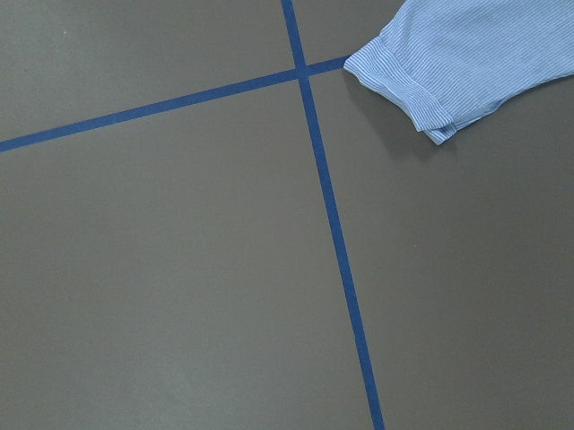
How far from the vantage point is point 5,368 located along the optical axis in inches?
16.73

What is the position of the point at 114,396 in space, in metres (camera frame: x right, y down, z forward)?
(-0.173, 0.179, 0.416)

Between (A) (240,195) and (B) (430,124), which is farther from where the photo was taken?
(A) (240,195)

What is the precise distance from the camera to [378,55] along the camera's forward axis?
0.38m

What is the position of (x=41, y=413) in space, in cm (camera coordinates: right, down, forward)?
(-25.1, 20.0, 42.3)

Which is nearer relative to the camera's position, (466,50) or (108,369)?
(466,50)

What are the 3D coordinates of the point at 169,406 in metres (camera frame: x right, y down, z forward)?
(-0.116, 0.187, 0.411)

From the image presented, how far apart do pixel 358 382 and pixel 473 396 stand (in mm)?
106

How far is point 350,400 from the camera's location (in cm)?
39.6

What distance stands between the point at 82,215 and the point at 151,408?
20.3 centimetres

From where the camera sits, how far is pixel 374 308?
1.289 feet

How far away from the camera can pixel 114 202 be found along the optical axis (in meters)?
0.41

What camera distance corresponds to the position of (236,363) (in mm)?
404

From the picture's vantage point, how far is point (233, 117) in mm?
398

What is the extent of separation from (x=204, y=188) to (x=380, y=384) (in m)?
0.25

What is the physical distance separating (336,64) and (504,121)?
162mm

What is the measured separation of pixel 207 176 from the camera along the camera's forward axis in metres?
0.40

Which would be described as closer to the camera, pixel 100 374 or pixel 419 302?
pixel 419 302

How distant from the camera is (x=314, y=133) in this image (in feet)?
1.29

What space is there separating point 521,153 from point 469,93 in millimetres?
72

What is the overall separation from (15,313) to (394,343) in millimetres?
378
